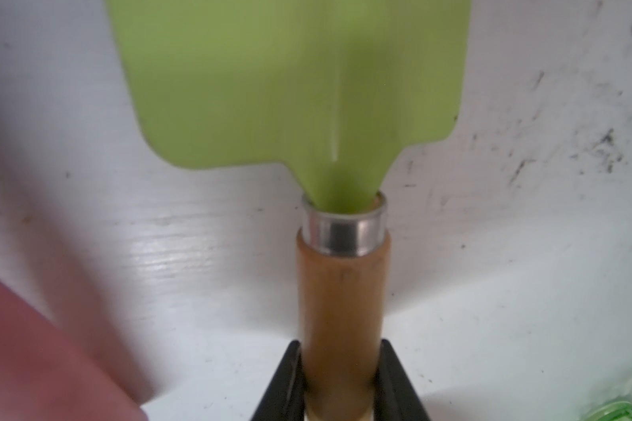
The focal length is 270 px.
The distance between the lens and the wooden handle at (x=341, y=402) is 73mm.
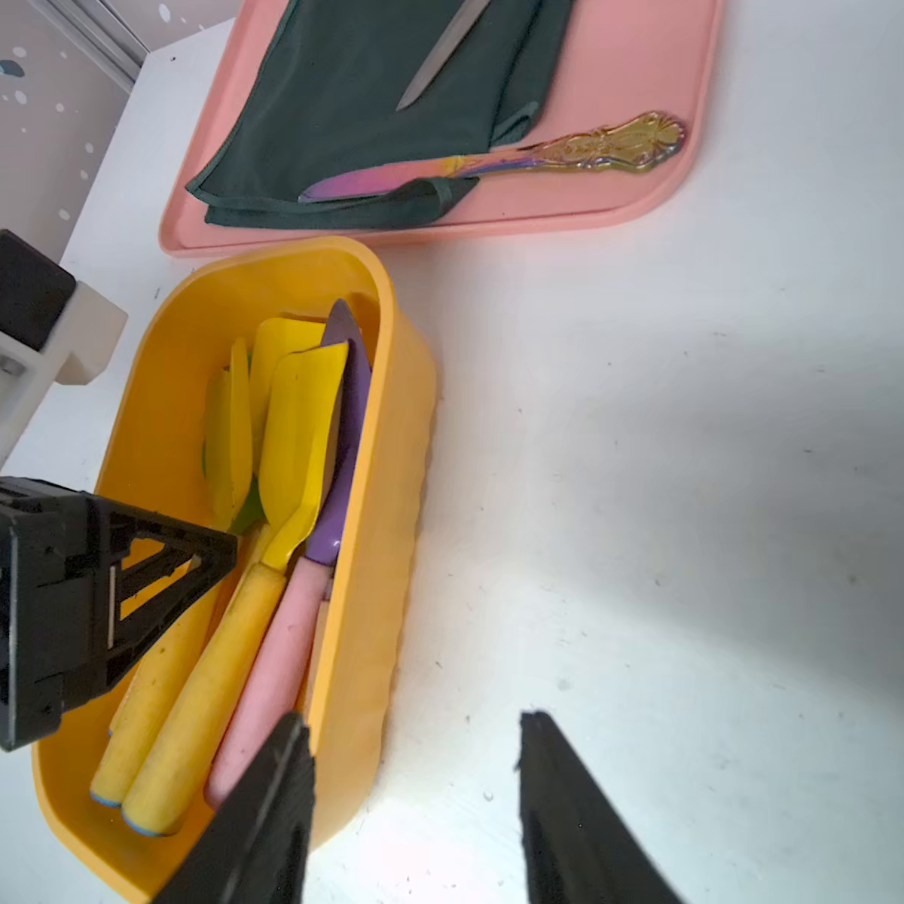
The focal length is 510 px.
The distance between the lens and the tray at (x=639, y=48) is 242mm.
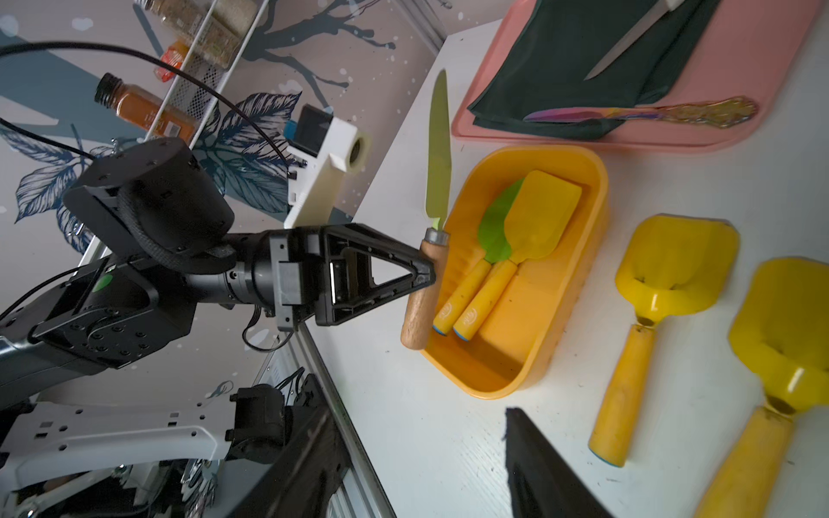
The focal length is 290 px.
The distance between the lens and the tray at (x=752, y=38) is 266mm.
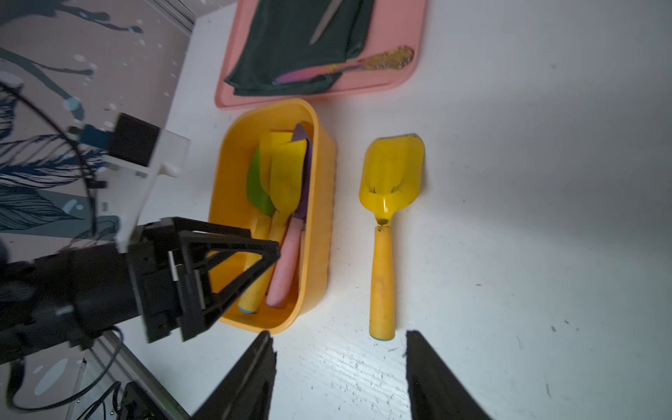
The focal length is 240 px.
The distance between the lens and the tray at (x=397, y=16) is 304mm.
